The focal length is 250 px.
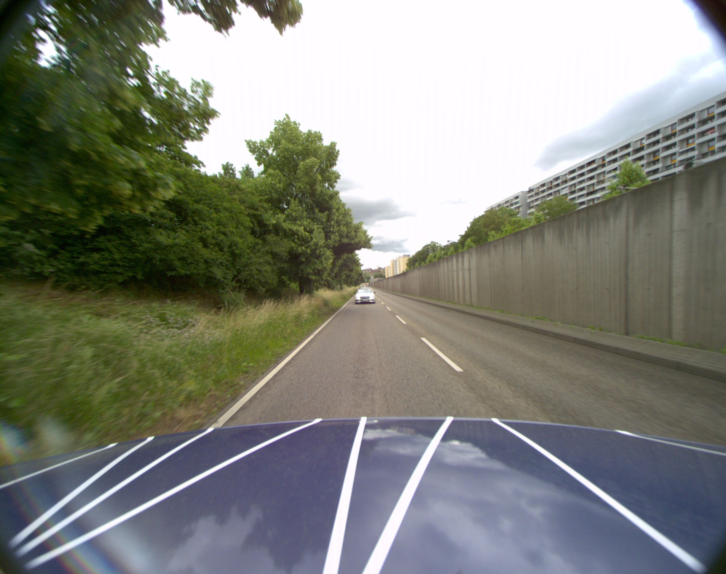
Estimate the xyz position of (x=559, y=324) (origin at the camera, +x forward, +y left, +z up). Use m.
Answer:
(8.07, -6.16, -1.09)

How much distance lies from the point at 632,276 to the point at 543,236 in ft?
10.2

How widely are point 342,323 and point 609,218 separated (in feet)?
31.8

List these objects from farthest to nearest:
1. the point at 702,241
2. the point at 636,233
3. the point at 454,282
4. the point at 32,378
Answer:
the point at 454,282 > the point at 636,233 > the point at 702,241 > the point at 32,378

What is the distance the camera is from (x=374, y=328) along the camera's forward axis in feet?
33.1

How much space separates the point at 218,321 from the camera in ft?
24.6

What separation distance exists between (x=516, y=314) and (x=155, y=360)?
11.3 metres

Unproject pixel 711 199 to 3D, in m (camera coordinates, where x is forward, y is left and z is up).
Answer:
(4.37, -5.95, 1.54)

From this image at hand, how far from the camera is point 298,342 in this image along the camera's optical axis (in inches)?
309

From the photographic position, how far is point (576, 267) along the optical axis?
286 inches

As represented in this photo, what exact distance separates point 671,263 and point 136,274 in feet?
39.8

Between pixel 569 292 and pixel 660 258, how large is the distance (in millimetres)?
2499

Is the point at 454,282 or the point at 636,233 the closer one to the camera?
the point at 636,233

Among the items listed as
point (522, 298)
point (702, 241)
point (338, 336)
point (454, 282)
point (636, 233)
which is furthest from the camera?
point (454, 282)

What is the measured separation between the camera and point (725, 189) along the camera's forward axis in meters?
4.20

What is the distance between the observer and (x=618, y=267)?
19.8 feet

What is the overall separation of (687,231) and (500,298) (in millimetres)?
6940

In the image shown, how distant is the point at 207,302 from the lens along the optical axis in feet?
28.9

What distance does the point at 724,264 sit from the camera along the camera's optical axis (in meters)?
4.25

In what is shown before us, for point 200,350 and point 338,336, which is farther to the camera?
point 338,336

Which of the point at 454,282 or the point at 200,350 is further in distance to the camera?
the point at 454,282

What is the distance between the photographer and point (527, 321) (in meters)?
9.18

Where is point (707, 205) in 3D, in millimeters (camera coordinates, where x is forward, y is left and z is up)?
(4426, -5948, 1466)
